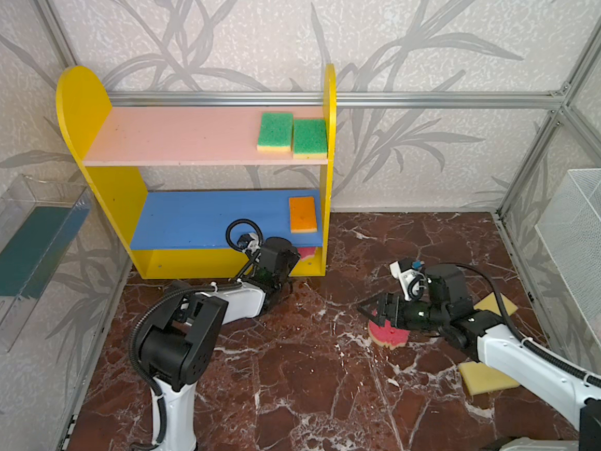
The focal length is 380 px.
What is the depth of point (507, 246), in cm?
117.3
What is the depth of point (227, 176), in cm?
118.5
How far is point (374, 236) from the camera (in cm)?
117.5
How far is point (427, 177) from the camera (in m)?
1.198
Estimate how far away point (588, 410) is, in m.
0.432
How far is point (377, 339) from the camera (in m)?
0.935
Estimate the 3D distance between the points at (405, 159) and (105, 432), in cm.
103.2
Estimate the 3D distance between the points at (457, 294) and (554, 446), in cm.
25.3
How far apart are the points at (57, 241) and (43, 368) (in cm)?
34.5
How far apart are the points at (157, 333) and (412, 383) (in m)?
0.605
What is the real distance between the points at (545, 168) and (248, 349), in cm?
96.1
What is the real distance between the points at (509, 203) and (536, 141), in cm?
22.6
